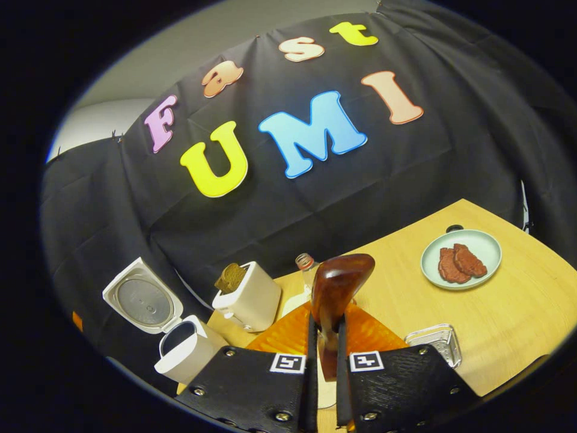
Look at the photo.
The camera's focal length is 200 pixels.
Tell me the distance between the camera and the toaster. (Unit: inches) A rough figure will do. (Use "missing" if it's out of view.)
20 inches

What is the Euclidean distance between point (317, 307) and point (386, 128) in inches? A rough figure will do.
30 inches

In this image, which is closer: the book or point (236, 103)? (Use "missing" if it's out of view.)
missing

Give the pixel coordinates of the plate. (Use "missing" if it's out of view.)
(461, 260)

